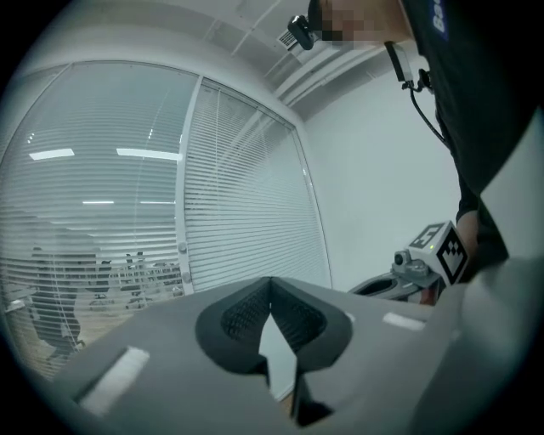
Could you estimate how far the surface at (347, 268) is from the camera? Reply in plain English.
Around 87.6 centimeters.
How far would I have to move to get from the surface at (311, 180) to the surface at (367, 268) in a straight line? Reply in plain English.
Approximately 83.3 centimeters.
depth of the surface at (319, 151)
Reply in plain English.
Looks like 112.9 centimeters.
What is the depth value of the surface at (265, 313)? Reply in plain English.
9.5 centimeters.
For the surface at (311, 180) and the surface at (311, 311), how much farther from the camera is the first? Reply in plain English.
I'd say 99.1 centimeters.
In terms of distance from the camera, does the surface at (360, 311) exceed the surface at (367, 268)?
no
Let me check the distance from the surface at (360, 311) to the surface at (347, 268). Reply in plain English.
Roughly 105.2 centimeters.
